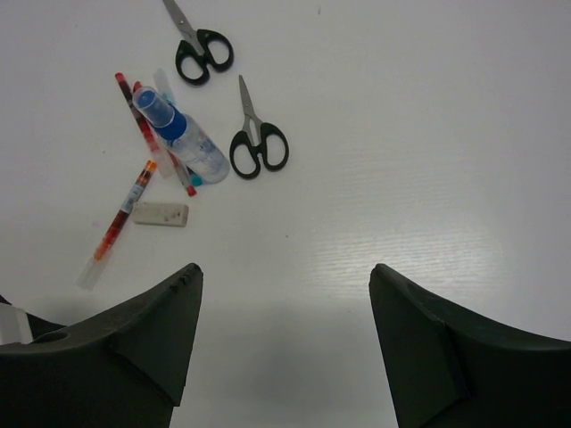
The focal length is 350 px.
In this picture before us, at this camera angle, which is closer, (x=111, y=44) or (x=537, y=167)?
(x=537, y=167)

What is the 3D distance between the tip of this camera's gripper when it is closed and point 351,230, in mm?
174

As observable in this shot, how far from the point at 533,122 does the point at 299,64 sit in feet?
0.738

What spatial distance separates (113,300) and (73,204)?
113mm

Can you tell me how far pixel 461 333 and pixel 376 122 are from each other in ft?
0.941

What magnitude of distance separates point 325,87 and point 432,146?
0.119 meters

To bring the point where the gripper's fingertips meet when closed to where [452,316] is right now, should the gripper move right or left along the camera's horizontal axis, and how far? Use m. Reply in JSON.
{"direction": "right", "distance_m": 0.043}

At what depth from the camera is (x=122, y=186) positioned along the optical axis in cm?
36.0

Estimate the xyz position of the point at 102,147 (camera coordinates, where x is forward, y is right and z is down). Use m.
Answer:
(0.374, -0.202, -0.074)

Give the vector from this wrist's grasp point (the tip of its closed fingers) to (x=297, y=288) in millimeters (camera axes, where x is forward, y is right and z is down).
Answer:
(160, 9, 40)

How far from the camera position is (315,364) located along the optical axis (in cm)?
29.3

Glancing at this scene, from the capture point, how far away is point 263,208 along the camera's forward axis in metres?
0.331

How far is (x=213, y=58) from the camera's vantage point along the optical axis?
14.62 inches

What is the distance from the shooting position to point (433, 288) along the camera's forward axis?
291 mm

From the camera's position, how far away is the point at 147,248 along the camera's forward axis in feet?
1.116

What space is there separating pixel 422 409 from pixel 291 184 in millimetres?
256

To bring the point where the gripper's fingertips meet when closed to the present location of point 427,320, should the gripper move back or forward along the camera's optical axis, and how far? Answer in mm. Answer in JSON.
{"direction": "back", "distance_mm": 62}

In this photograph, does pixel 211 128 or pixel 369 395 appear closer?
pixel 369 395

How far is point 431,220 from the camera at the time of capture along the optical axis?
30.4 cm

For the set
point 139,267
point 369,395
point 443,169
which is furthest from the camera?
point 139,267

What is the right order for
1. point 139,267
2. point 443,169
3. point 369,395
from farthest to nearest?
point 139,267 > point 443,169 > point 369,395

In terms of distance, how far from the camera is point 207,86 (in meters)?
0.370

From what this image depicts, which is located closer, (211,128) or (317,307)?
(317,307)

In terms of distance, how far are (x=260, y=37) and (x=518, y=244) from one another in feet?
1.052

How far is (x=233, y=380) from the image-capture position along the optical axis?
0.300 meters

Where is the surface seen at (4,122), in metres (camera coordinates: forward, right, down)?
(0.402, -0.330, -0.109)

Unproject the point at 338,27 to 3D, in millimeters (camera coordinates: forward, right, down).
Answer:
(362, 51, -197)
